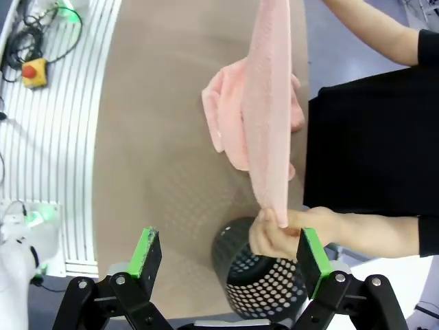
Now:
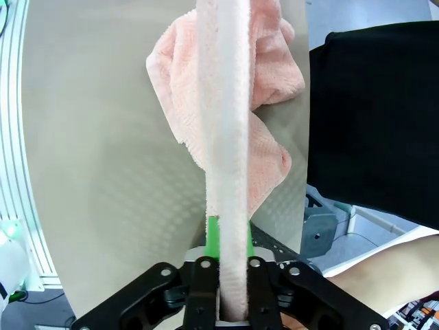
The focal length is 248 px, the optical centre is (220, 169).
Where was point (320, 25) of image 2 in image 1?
[317, 82]
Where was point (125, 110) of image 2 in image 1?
[183, 124]
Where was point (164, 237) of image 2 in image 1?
[196, 224]
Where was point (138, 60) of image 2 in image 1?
[196, 91]
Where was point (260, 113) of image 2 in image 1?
hidden
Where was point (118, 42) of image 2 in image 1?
[183, 76]
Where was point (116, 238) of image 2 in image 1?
[159, 220]
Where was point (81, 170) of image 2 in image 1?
[143, 162]
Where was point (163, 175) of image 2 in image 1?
[203, 175]
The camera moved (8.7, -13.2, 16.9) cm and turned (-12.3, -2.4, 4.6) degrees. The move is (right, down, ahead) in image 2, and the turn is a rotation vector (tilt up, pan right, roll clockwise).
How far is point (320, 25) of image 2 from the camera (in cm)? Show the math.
Same point in image 1: (317, 82)
Lens distortion: too large to triangulate
Estimated depth ≈ 141.0 cm
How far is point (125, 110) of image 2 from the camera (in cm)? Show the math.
Same point in image 1: (183, 124)
Lens distortion: too large to triangulate
Estimated depth ≈ 41.6 cm
